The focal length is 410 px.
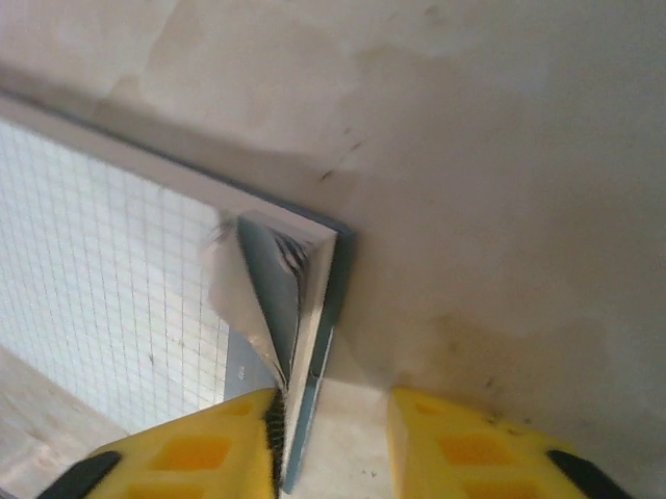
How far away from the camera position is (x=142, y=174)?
0.09 metres

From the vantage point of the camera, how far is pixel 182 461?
2.78 inches

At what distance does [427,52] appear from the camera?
0.06 meters

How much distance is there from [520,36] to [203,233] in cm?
6.4

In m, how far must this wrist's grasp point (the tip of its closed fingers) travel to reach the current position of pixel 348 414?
0.01

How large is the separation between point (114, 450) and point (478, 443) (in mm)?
60

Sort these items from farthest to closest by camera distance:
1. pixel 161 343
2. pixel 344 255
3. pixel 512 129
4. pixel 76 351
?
pixel 76 351
pixel 161 343
pixel 344 255
pixel 512 129

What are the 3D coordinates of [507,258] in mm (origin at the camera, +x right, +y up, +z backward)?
(29, -1, -69)

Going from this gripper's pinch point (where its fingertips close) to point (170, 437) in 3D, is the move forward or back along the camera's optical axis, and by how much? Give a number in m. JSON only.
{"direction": "back", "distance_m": 0.024}

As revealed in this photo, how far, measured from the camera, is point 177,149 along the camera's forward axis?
92mm

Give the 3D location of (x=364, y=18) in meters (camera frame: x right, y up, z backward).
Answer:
(0.005, 0.037, -0.064)

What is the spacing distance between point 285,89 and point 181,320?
5.9 centimetres

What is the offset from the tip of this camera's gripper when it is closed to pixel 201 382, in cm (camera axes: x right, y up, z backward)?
(-3.5, 0.1, -1.5)

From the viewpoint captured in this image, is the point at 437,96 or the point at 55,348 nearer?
the point at 437,96

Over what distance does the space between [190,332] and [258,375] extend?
20 mm

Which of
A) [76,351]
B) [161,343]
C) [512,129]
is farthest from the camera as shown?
[76,351]

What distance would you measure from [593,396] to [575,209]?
0.04 metres

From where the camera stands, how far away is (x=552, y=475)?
0.188ft

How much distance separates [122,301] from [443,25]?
0.317 feet

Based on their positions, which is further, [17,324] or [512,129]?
[17,324]

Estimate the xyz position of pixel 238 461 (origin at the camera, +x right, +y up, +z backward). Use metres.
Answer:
(-0.014, -0.031, -0.062)

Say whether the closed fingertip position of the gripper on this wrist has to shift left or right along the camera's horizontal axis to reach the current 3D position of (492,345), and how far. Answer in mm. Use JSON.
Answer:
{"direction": "right", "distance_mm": 29}

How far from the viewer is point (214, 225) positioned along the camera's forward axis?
80mm

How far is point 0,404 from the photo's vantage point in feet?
0.72

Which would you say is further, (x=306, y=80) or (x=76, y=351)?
(x=76, y=351)

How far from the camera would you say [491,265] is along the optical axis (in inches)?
2.78

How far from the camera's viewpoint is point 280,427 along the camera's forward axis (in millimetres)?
87
